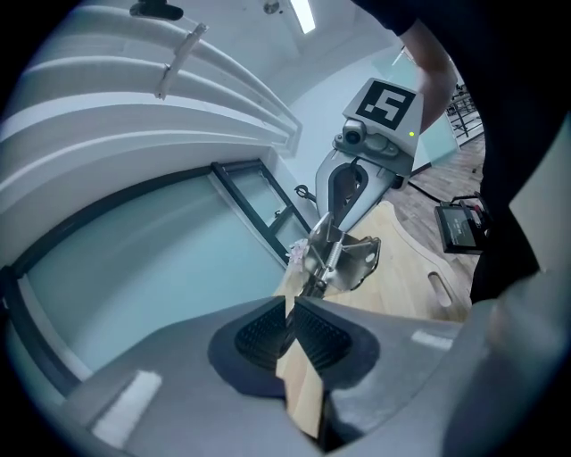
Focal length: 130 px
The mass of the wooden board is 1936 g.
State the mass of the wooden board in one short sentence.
The wooden board has a mass of 1936 g.
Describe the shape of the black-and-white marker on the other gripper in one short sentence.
The marker is square.
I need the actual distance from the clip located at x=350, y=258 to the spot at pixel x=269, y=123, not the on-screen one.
196.1 cm
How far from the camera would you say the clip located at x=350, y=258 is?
11.3 cm
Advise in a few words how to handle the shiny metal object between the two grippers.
Grip firmly, avoiding its edges.
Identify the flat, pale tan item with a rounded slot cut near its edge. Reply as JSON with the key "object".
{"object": "wooden board"}
